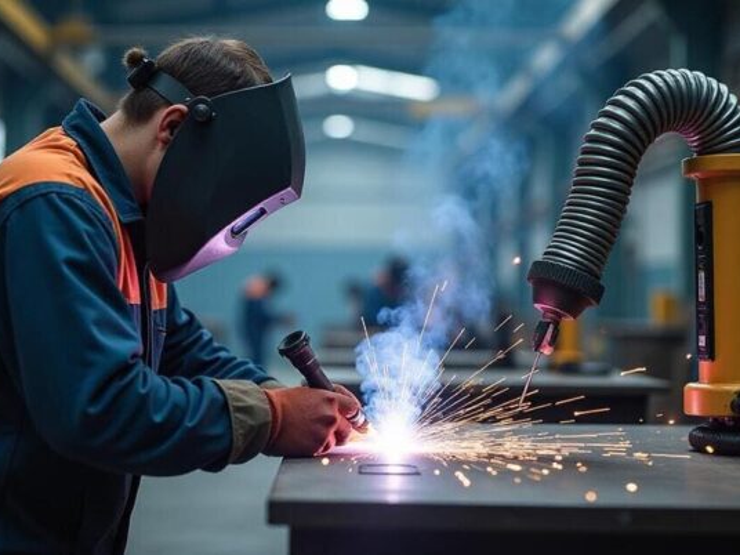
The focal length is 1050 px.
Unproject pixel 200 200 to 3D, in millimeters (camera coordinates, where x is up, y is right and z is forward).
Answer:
(104, -230, 1432)

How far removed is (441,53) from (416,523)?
38.4ft

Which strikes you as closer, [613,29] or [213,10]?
[613,29]

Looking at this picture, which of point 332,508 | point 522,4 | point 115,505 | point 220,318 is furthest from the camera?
point 220,318

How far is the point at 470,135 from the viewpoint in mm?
14957

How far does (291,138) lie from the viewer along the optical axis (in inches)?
57.9

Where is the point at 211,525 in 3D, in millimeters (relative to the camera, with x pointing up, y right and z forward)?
(-1085, -692, 4605)

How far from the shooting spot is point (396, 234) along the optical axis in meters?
21.0

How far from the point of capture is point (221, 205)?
4.72 feet

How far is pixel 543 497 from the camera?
118cm

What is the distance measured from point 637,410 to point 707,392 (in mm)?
1523

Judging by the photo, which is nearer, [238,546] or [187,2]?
[238,546]

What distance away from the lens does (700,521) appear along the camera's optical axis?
112cm

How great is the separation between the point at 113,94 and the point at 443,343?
9510mm

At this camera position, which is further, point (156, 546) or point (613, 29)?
point (613, 29)

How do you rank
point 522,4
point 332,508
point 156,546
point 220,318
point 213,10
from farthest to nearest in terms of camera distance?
point 220,318, point 213,10, point 522,4, point 156,546, point 332,508

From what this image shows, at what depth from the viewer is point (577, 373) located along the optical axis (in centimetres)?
370

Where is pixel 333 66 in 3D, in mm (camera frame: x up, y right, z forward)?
(3019, -525, 15096)

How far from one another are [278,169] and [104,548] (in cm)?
59

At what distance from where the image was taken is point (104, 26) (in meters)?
11.2

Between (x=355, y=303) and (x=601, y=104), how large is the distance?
6590 mm

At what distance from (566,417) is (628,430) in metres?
1.11

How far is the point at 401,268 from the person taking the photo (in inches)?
308
